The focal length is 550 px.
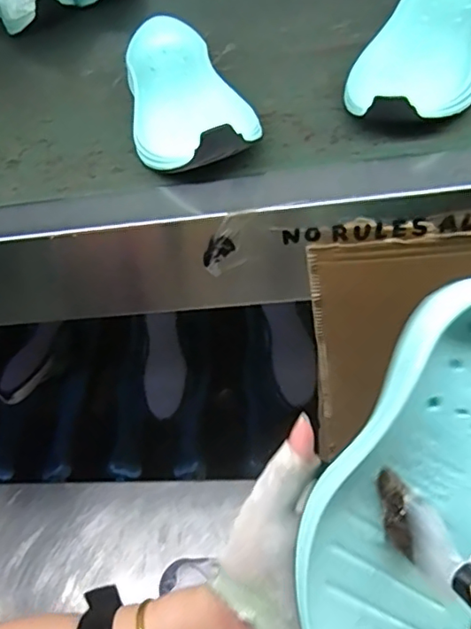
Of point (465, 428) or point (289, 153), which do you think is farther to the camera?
point (289, 153)

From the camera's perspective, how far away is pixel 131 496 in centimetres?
67.3

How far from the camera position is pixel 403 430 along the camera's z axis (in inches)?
11.93

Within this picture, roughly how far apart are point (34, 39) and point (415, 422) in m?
0.593

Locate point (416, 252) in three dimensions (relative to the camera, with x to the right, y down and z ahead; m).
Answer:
(0.118, -0.042, 0.374)

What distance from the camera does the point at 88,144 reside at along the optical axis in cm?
44.6

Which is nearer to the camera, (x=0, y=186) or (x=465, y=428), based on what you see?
(x=465, y=428)

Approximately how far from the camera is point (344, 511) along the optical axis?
0.302 metres

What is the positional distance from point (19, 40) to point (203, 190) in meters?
0.422

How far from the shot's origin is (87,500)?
0.677 metres

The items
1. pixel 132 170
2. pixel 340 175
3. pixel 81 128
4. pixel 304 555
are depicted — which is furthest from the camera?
pixel 81 128

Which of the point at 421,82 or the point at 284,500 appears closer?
the point at 284,500

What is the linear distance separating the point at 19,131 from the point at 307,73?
261mm

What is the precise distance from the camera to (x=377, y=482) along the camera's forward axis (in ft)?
0.994

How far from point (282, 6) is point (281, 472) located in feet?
1.543

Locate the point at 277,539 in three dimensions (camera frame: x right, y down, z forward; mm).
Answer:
(21, 118, 306)

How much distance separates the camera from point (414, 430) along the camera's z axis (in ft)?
0.991

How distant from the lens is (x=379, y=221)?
360 millimetres

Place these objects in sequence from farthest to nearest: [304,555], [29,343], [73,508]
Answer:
[29,343] > [73,508] > [304,555]

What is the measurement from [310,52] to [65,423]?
59.9 cm

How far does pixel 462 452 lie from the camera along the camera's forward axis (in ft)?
0.988

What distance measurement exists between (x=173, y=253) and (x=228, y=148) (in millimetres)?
280

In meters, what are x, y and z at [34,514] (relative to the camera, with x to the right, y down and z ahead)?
(-0.248, 0.244, 0.677)
